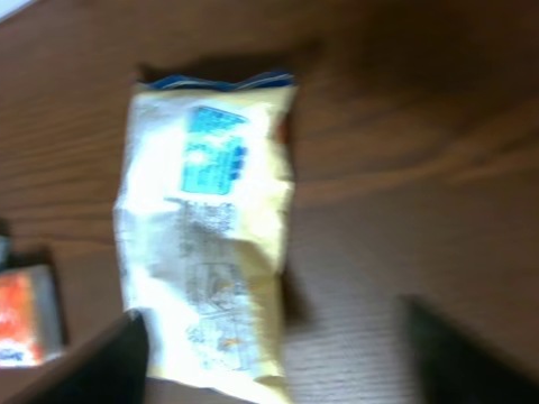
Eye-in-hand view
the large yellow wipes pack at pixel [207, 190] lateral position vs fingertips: 3.7 cm to the left
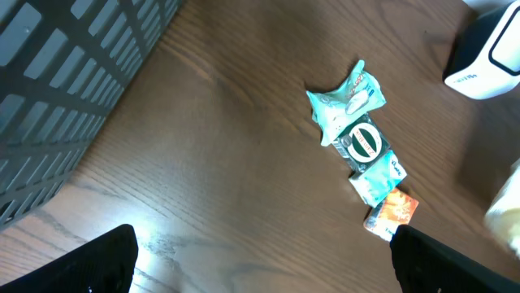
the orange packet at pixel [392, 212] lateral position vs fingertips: 19.1 cm to the right
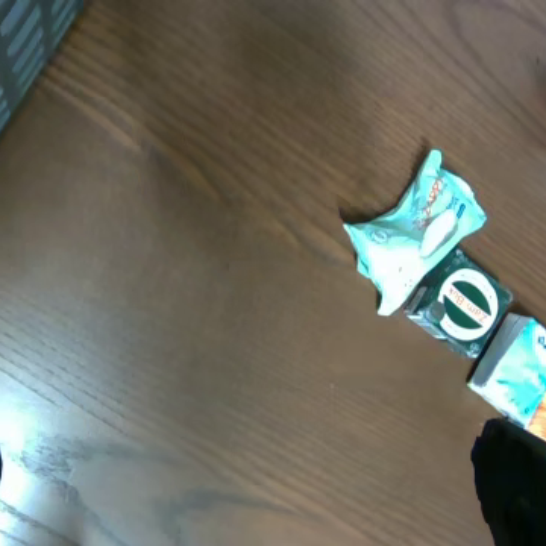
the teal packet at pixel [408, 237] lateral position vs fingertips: 13.0 cm to the right
